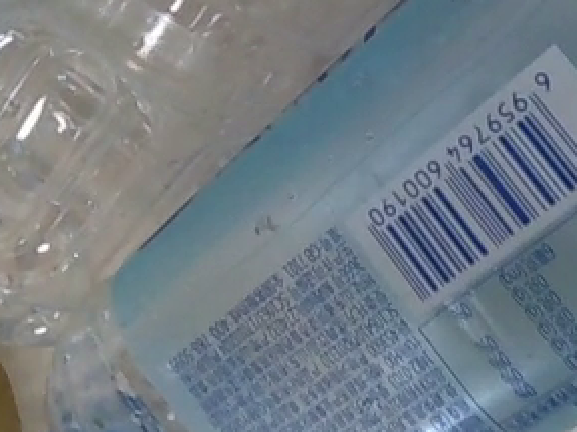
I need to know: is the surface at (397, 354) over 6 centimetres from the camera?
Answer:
yep
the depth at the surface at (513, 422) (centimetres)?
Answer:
9.1 centimetres
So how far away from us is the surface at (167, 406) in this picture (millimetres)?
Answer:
114 millimetres
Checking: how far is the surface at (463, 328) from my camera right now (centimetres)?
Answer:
9.0 centimetres
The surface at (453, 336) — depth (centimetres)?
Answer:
9.1 centimetres
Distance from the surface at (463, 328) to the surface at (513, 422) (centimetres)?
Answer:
1.3 centimetres
